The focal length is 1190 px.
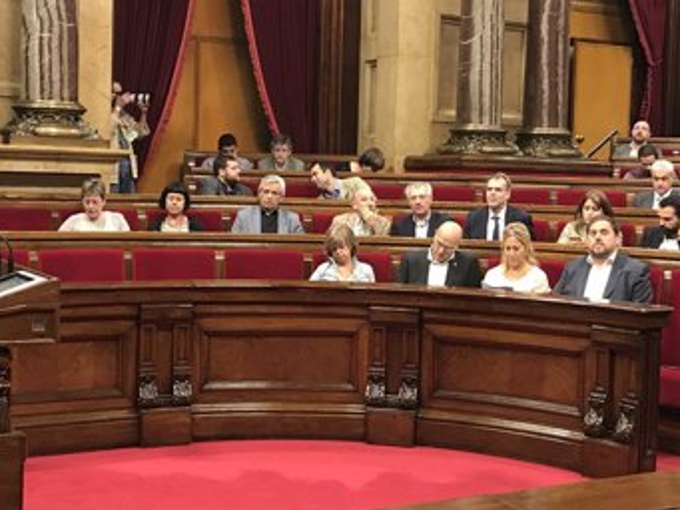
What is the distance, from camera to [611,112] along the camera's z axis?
1462cm

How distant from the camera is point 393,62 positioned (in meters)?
11.6

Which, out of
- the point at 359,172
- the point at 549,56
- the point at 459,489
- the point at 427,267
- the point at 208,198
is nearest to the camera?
the point at 459,489

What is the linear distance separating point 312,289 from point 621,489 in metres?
3.56

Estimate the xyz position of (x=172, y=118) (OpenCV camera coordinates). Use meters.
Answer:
(-1.67, -1.36, 11.92)

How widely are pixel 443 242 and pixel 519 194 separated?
13.3ft

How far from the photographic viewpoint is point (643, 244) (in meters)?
6.67

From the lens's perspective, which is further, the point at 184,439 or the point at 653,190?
the point at 653,190

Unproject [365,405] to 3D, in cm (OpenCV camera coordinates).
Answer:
(12, 69, 545)

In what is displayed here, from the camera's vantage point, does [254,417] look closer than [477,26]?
Yes

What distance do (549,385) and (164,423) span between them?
168cm

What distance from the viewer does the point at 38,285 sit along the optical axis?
2857 mm

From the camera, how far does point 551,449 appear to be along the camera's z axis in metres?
5.12

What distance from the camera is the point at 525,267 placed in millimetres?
5525

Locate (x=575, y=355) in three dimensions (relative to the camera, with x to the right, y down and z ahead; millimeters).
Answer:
(1013, 433, 5124)

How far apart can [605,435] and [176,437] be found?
1.84m

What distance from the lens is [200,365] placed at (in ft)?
17.5

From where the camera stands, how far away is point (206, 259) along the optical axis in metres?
6.16

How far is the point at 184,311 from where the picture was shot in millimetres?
5264

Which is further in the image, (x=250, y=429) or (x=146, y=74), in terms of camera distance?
(x=146, y=74)

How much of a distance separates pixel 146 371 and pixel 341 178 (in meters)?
4.10

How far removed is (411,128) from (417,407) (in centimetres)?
644

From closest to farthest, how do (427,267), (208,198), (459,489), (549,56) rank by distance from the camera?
(459,489), (427,267), (208,198), (549,56)
